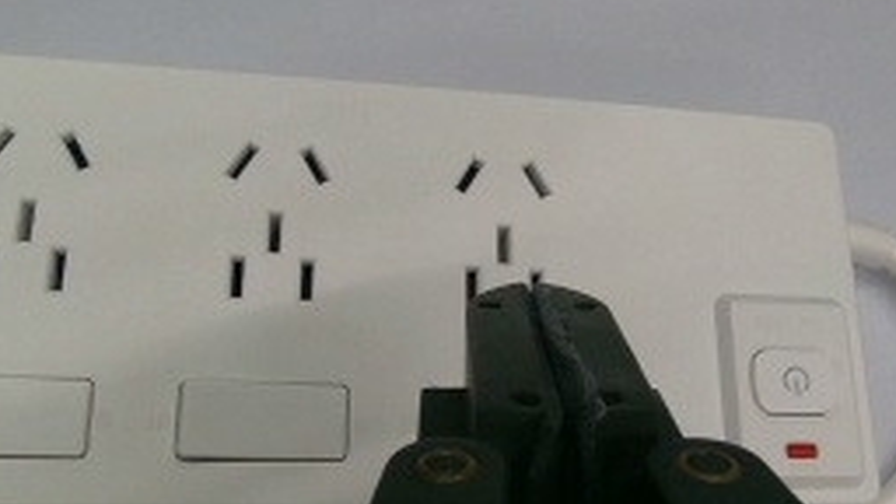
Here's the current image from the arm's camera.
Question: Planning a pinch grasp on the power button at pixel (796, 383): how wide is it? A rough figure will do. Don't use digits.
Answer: Thirteen millimetres

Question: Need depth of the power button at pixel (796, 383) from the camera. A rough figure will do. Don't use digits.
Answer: One hundred fifty-one millimetres

